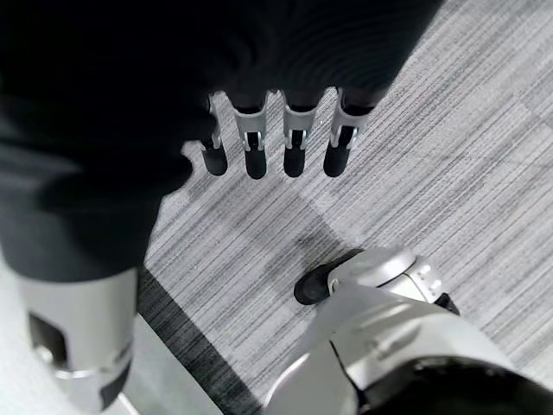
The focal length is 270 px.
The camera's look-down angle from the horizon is 85 deg.
